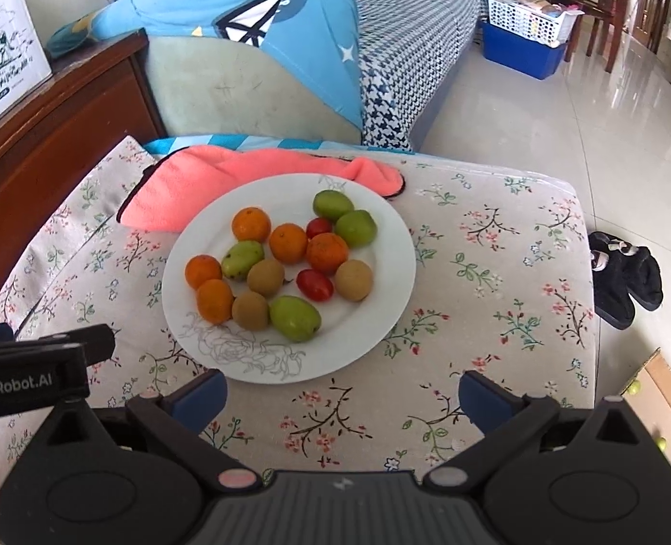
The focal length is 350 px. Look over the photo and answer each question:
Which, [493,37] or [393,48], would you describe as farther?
[493,37]

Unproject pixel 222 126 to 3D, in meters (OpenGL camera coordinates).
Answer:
(-0.163, 0.211, -0.471)

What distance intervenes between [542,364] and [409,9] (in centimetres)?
91.9

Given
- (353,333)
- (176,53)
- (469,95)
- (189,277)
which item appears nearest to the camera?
(353,333)

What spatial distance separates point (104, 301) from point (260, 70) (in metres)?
0.311

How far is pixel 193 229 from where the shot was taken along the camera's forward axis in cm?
31.1

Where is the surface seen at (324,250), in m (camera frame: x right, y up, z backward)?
(-0.008, 0.016, -0.266)

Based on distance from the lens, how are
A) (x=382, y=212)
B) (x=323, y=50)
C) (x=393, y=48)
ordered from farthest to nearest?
(x=393, y=48)
(x=323, y=50)
(x=382, y=212)

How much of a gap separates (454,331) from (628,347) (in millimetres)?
586

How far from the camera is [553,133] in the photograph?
997 millimetres

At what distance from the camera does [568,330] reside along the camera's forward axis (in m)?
0.240

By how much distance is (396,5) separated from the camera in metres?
0.784

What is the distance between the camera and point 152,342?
26.3cm

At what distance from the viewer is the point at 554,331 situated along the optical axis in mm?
240

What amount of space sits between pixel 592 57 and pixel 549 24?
3.805ft

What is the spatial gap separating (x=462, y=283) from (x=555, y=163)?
0.892m

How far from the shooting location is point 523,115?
1072mm

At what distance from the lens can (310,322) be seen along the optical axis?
0.236m

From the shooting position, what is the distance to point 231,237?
313 millimetres

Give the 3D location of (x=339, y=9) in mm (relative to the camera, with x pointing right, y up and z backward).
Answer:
(3, 280, -306)

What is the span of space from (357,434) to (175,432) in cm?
16.5

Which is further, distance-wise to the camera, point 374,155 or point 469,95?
point 469,95

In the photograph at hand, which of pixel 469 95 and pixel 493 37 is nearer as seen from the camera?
pixel 469 95
